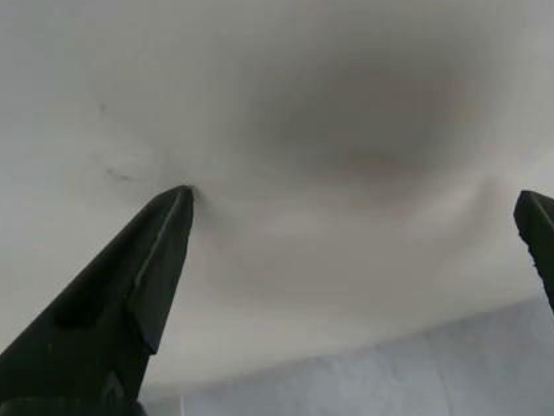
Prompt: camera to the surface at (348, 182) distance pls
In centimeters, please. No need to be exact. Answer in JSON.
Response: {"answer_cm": 14}

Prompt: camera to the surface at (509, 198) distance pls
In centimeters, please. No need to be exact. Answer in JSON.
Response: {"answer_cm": 16}

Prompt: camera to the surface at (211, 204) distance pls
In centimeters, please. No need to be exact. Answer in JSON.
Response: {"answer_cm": 15}

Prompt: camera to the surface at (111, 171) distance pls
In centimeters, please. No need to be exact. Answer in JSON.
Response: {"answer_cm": 13}

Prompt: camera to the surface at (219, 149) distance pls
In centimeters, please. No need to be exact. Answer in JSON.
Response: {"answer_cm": 13}

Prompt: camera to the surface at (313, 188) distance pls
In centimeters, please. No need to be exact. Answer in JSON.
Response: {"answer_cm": 15}

